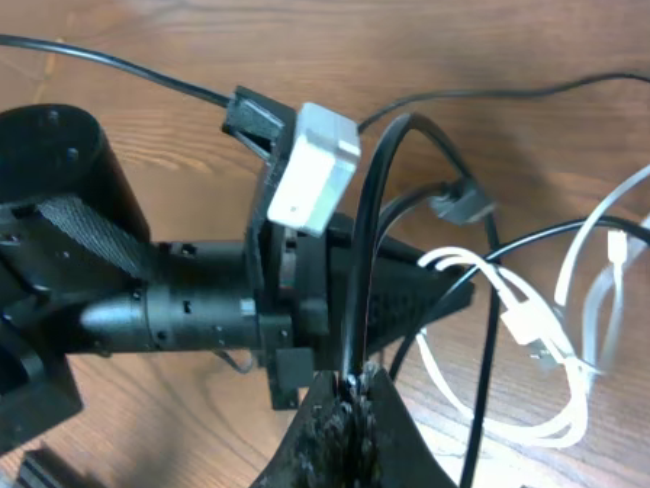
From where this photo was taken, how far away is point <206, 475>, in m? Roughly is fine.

0.46 m.

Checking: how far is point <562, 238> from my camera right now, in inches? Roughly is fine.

13 in.

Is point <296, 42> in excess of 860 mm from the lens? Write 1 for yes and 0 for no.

0

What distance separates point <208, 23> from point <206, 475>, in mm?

553 mm.

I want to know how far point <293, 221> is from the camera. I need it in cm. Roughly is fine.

18 cm.

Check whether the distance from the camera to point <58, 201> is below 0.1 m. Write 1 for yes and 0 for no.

0

